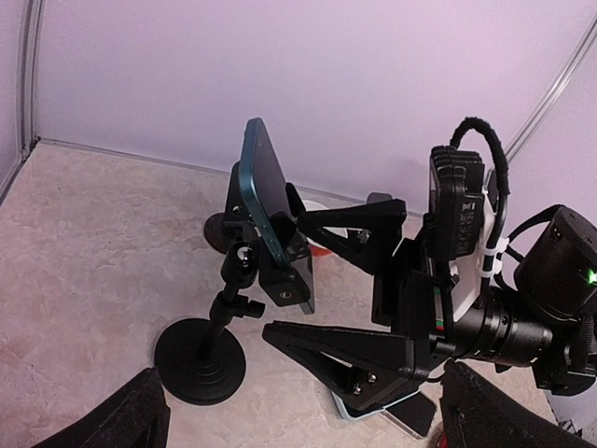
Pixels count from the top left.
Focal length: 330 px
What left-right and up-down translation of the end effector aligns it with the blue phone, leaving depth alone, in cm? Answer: 2.3 centimetres to the left and 3.3 centimetres up
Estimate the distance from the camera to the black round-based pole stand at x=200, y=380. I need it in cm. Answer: 33.3 centimetres
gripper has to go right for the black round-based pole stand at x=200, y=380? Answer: no
